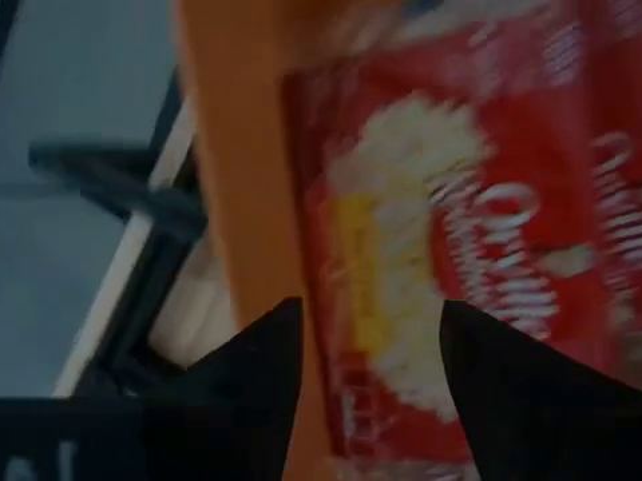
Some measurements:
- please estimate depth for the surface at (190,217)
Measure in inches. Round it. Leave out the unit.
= 9
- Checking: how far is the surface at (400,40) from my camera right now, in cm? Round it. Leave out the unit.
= 15
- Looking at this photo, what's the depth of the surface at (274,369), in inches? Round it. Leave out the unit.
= 3
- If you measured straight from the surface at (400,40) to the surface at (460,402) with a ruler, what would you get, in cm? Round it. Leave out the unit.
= 12
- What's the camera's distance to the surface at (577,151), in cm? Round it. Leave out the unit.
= 14
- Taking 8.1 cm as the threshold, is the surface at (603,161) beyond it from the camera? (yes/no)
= Yes.
